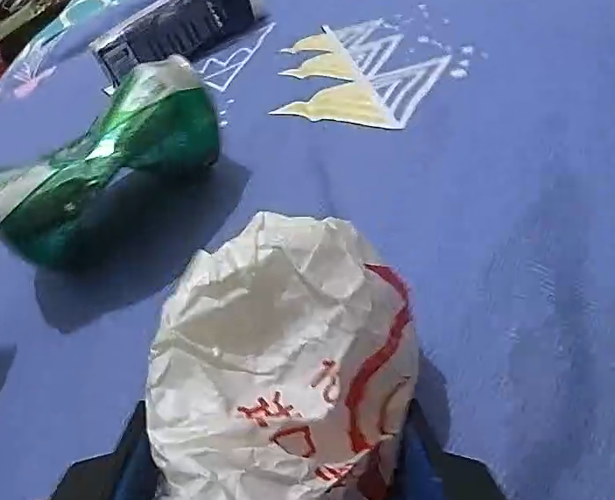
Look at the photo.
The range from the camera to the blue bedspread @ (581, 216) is 16 centimetres.
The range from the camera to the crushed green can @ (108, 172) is 19 centimetres.
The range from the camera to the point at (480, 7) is 29 centimetres.
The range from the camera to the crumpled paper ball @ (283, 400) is 10 centimetres.
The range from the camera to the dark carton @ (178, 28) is 36 centimetres.
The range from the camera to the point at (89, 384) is 18 centimetres.
